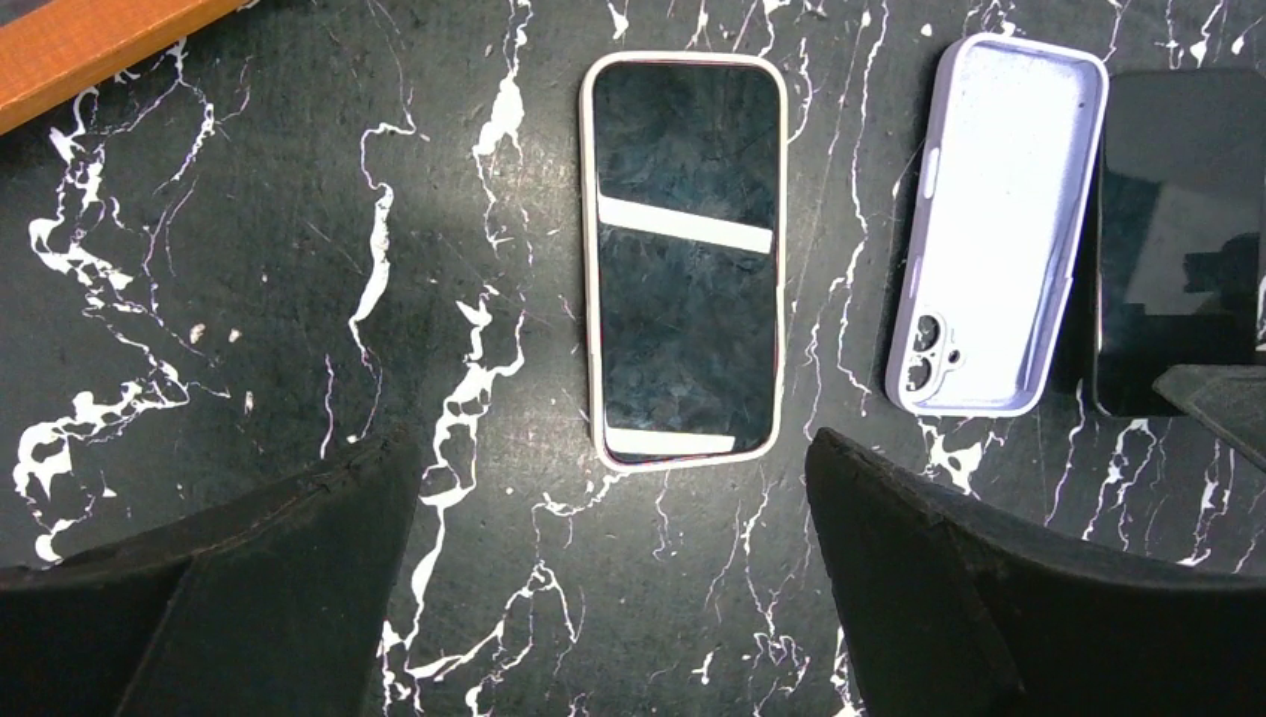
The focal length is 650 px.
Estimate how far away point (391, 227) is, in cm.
22.4
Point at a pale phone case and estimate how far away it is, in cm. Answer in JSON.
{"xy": [1021, 88], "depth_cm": 26.0}
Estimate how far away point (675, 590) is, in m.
0.277
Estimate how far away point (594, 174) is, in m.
0.224
